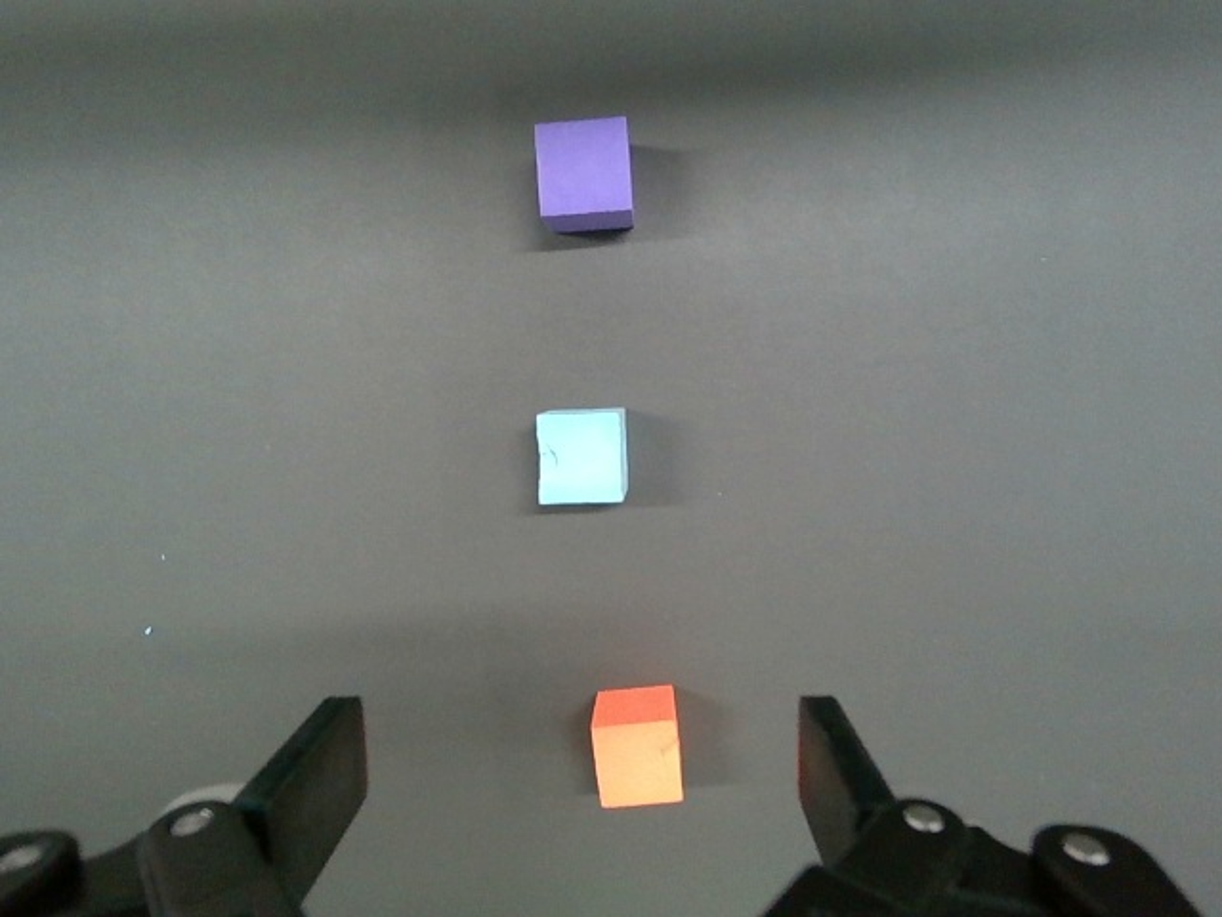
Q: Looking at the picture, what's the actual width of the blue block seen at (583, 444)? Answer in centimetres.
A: 6.1 centimetres
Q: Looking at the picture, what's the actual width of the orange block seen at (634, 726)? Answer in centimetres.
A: 6.1 centimetres
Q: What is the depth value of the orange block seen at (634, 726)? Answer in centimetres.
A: 53.2 centimetres
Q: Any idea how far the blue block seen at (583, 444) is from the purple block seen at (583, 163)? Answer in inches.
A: 7.4 inches
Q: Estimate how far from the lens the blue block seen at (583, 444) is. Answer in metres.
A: 0.527 metres
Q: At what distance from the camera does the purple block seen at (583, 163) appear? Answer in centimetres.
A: 47.7 centimetres
